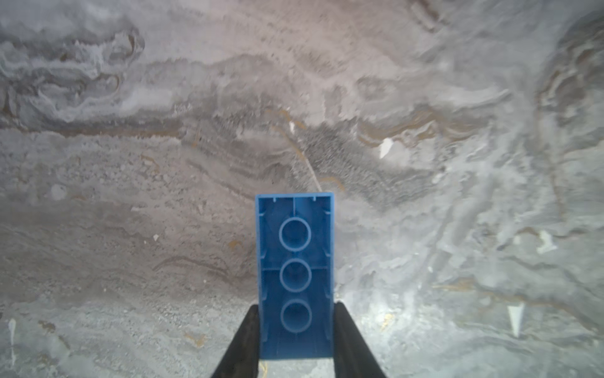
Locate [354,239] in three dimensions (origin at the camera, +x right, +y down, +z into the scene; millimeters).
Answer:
(37, 28, 136)

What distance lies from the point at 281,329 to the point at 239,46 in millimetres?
156

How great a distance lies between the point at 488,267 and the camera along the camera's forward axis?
13.6cm

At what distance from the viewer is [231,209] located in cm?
13.7

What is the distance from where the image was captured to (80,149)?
0.453ft

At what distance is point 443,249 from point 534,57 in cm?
13.2

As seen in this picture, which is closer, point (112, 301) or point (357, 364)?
point (357, 364)

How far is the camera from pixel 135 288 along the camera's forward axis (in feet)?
0.447

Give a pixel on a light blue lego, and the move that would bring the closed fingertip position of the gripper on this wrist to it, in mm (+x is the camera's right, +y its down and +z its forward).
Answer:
[295,262], offset (-1, -22, -1)

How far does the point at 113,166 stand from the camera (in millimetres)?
138

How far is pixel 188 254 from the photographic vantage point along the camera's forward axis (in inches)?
5.37

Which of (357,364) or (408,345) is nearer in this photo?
(357,364)

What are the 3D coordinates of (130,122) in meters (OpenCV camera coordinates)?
(-0.109, -0.043, 0.138)

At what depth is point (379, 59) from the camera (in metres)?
0.138

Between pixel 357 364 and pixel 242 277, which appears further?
pixel 242 277

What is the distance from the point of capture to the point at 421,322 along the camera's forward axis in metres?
0.135

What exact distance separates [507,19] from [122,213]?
0.910 feet

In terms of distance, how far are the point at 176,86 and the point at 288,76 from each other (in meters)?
0.073
